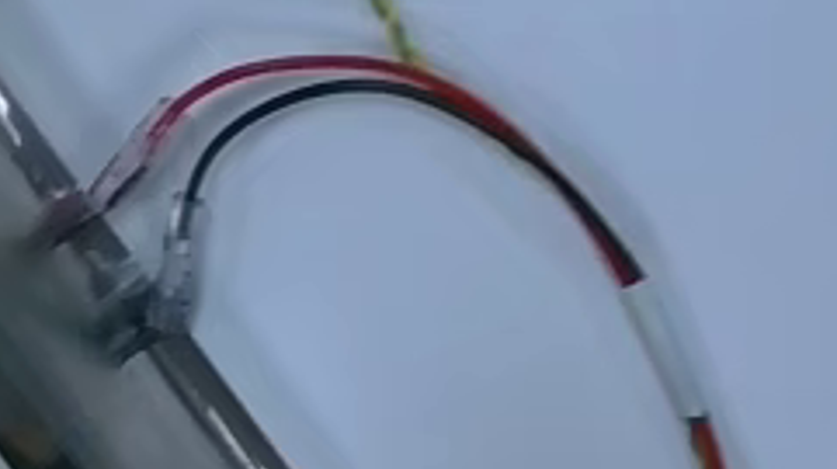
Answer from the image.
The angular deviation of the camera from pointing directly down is 16 degrees.
